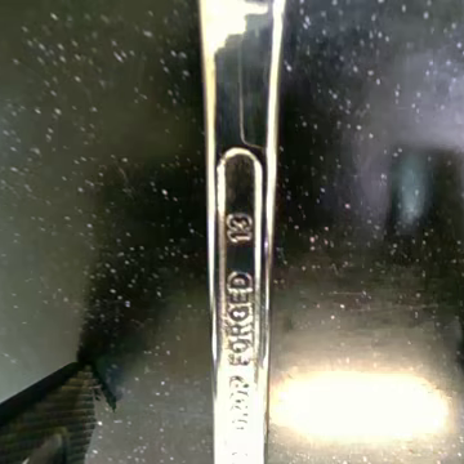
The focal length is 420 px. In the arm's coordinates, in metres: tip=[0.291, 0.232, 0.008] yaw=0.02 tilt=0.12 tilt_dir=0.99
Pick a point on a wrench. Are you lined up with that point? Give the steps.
Wrench: at (241, 258)
Going straight down, the gripper lands at: (281, 387)
Offset right in the picture ≈ -0.007 m
Offset up in the picture ≈ 0.035 m
Picture right, in the arm's axes = (cos(yaw), sin(yaw)) = (cos(0.02), sin(0.02)) = (1.000, 0.020)
Picture up, in the arm's axes = (-sin(yaw), cos(yaw)) = (-0.020, 1.000)
Move = offset right * picture right + offset up * picture up = -0.007 * (1.000, 0.020) + 0.035 * (-0.020, 1.000) = (-0.008, 0.035) m
Goal = tip + move = (0.291, 0.232) + (-0.008, 0.035) = (0.283, 0.267) m
Length of the move = sqrt((-0.008)^2 + 0.035^2) = 0.036 m
Lined up (within 0.02 m)? 0.036 >= 0.02, so no
